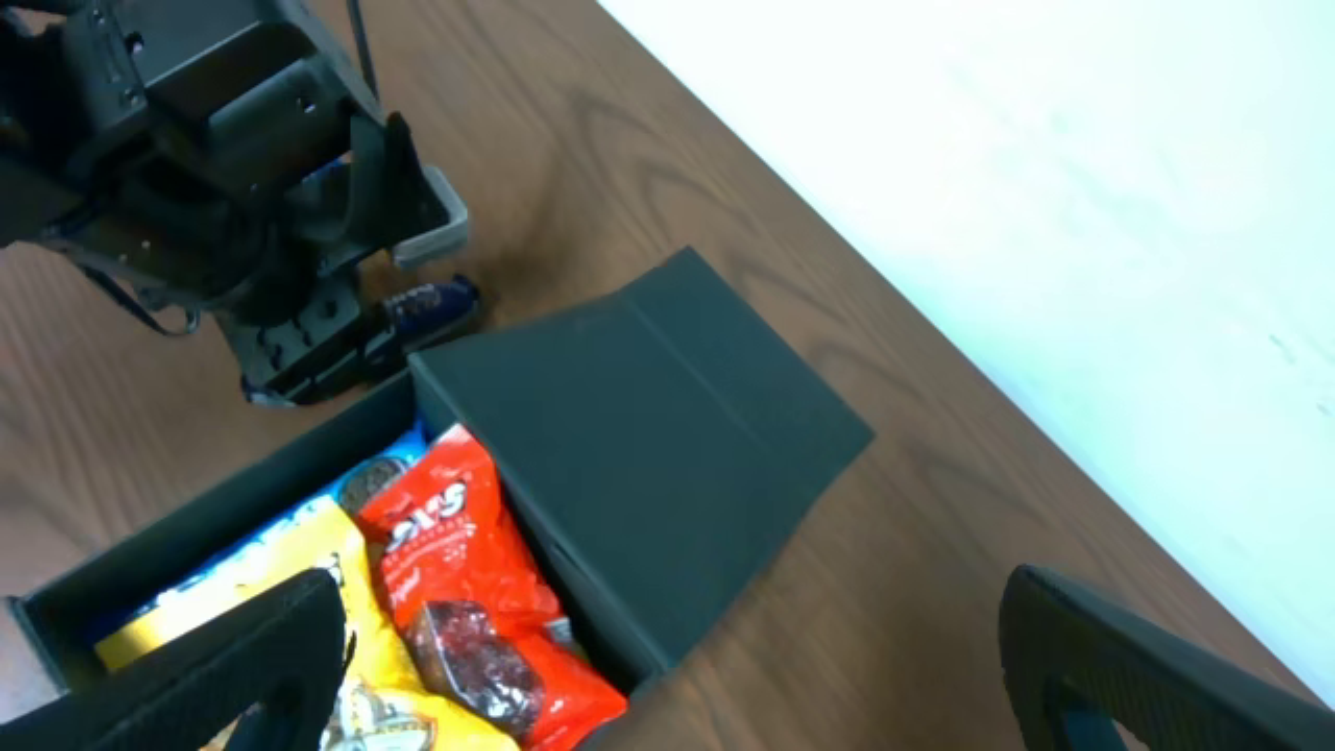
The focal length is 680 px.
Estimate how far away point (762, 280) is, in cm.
53.2
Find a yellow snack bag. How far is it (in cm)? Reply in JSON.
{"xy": [391, 716], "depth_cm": 27.9}
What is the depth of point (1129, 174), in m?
0.428
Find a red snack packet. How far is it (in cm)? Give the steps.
Pixel: (474, 606)
Edge pixels: (409, 645), (536, 574)
Apparent size = √((536 - 409)² + (645 - 574)²) = 145 px
Physical size ≈ 6.4 cm
Distance = focal length · physical size / apparent size = 680 · 6.4 / 145 = 30.0 cm
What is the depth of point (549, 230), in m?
0.507
